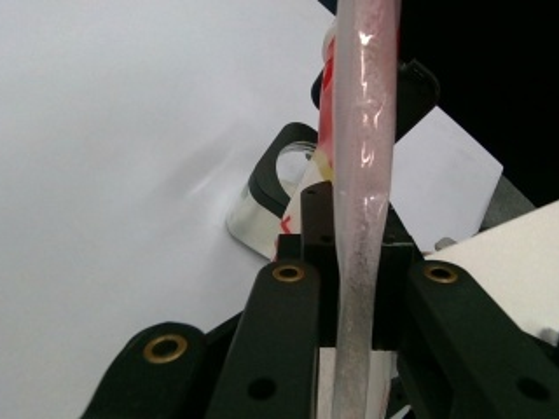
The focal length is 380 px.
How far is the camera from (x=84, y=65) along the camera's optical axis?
0.330 metres

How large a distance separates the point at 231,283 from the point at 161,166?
0.111 m

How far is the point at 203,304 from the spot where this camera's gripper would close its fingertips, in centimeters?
19.8

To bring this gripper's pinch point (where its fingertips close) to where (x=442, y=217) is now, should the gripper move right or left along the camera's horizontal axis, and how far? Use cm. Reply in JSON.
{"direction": "right", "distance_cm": 16.4}

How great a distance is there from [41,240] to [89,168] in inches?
2.49

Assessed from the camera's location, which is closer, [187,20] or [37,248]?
[37,248]

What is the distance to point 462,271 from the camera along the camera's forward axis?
0.246 ft

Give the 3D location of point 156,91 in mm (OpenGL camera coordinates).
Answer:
(-109, 105, -345)

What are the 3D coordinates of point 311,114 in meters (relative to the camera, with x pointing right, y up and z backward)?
(0.035, 0.101, -0.403)

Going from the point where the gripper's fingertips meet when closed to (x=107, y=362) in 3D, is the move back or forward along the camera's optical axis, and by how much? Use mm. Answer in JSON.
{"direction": "forward", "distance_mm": 135}

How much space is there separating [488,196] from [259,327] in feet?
1.539

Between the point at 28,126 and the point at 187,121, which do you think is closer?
the point at 28,126

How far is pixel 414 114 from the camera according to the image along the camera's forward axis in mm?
245

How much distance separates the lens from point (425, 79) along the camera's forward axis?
229 mm

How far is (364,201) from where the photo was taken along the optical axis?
0.075 meters

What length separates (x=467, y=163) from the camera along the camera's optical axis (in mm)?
461

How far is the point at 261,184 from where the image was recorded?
24.6 cm

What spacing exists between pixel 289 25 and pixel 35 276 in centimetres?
36.8

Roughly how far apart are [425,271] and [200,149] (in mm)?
287

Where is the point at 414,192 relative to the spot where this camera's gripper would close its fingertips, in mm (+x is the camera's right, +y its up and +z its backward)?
(132, 20, -296)

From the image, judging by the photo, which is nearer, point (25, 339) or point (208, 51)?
point (25, 339)

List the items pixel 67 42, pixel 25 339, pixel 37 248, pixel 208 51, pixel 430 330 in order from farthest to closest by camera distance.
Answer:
pixel 208 51 > pixel 67 42 > pixel 37 248 > pixel 25 339 > pixel 430 330

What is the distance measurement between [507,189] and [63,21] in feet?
4.882

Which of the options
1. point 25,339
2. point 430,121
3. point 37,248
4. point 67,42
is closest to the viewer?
point 25,339

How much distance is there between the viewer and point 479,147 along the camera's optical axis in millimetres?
484

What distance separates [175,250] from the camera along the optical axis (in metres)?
0.292

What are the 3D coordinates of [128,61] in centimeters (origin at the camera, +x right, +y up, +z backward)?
(-13.5, 13.2, -34.7)
